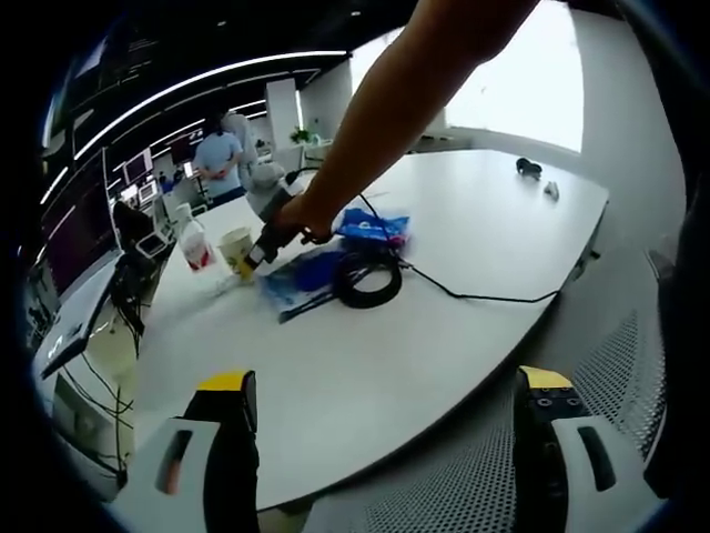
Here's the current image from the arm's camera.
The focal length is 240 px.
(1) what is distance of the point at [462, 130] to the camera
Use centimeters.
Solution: 241.9 cm
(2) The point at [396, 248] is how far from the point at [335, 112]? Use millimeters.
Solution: 5501 mm
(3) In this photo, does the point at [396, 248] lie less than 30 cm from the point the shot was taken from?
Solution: no
